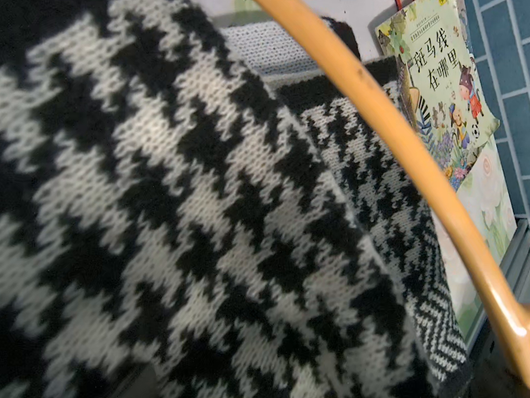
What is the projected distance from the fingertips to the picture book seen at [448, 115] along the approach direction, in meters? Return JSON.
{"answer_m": 0.301}

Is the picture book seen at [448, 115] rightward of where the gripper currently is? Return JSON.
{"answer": true}

